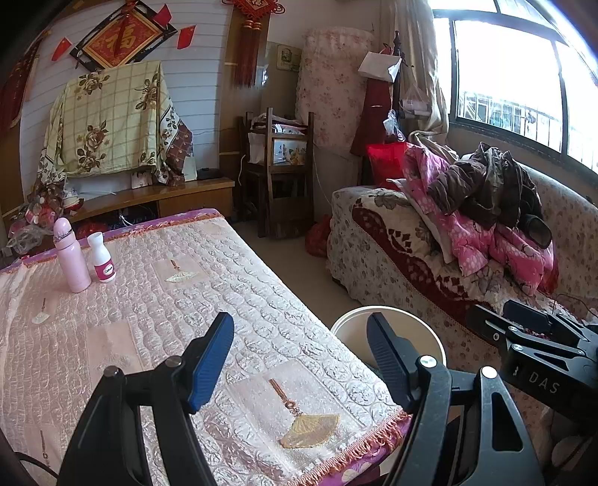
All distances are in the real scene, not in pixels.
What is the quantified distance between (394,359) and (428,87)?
1.766m

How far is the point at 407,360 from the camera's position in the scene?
0.076 m

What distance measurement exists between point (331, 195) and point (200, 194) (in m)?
0.965

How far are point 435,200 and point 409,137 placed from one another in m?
0.836

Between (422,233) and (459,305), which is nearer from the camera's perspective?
(459,305)

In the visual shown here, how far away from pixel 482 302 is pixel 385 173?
717 mm

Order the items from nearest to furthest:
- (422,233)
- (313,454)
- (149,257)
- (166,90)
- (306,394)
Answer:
(313,454) < (306,394) < (149,257) < (422,233) < (166,90)

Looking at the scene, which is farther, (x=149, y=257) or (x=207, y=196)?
(x=207, y=196)

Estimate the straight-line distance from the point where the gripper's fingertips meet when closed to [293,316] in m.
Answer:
0.244

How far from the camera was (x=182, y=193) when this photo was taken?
1.305m

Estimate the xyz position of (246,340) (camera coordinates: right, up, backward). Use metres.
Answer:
(-0.076, -0.122, -0.313)

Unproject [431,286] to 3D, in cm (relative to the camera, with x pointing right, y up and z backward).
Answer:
(42.0, -9.5, -63.2)

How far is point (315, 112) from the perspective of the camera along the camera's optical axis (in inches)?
58.68

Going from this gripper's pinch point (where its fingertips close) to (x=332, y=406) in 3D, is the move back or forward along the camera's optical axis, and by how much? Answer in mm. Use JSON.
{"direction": "forward", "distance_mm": 99}

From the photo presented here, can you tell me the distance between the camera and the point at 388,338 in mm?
91

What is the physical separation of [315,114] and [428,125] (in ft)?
2.750

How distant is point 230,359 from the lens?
0.911 ft

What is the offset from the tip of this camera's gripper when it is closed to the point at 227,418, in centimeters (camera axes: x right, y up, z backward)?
(-8.0, -14.8, -7.3)

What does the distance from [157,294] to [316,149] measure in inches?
61.13

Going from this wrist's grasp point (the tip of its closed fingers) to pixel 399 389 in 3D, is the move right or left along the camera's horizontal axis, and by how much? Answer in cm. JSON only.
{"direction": "right", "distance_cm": 3.9}

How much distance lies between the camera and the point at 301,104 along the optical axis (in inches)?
58.51

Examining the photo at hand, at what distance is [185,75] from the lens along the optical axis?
3.692 ft

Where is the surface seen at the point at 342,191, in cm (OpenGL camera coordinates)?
(19.9, 29.3, -99.1)

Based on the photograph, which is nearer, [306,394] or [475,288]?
[306,394]

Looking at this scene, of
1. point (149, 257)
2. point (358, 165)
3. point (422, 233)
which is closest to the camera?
point (149, 257)

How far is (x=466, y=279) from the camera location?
569 mm

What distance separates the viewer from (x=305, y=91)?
142.9 centimetres
